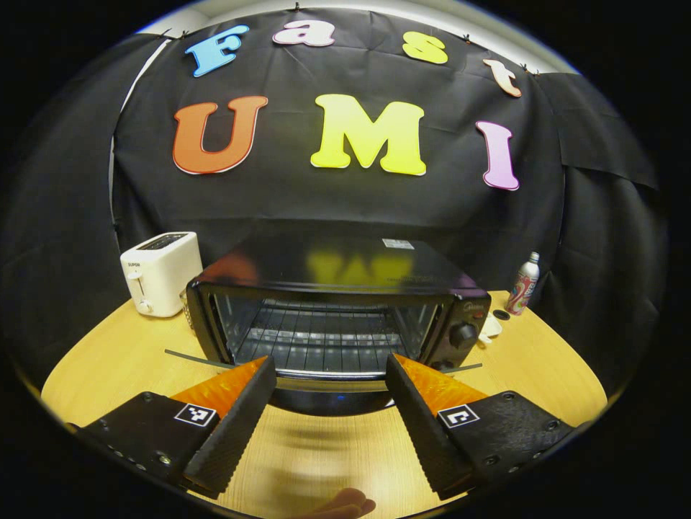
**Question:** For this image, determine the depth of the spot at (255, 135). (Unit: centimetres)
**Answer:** approx. 51.9 cm

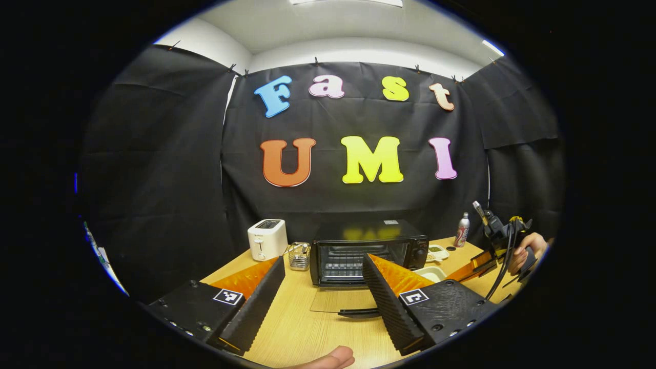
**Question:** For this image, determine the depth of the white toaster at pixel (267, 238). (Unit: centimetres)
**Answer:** approx. 54.5 cm

